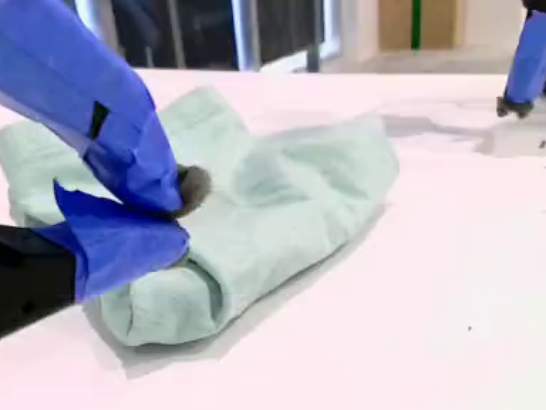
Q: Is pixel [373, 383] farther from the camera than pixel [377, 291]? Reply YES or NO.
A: NO
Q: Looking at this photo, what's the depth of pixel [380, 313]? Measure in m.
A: roughly 0.214 meters
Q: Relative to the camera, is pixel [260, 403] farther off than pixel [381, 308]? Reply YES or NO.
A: NO
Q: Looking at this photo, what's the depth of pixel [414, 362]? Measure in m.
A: roughly 0.187 meters
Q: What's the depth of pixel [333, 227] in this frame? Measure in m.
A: roughly 0.249 meters
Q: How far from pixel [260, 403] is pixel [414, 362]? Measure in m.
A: roughly 0.050 meters
